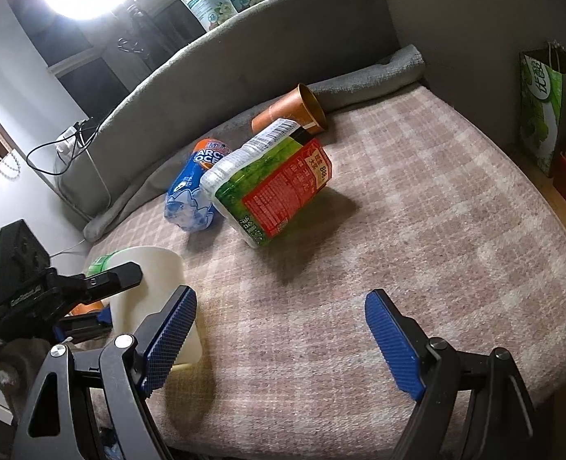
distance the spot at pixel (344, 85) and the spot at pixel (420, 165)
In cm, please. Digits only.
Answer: 17.4
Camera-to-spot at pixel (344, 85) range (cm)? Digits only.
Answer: 30.1
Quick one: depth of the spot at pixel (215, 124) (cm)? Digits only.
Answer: 40.6
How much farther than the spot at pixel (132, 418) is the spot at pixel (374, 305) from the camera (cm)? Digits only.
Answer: 6.4
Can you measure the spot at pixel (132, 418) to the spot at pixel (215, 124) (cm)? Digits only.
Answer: 44.1
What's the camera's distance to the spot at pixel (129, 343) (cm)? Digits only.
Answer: 6.5
